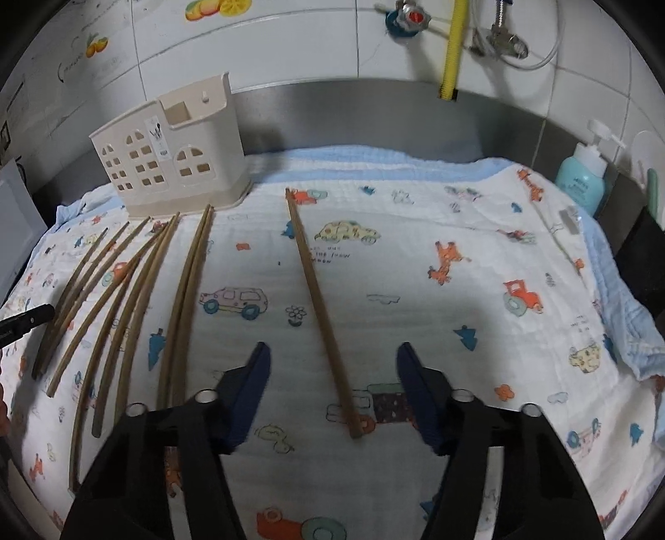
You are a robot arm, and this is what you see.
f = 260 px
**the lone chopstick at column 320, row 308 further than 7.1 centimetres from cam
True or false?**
true

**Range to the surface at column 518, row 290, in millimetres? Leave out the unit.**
165

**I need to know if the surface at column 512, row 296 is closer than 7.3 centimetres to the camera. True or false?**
false

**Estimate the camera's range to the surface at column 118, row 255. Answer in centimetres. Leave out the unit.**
22.2

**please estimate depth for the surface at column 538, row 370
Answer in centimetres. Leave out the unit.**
12.3

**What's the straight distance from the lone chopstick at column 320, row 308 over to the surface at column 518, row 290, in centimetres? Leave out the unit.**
15.7

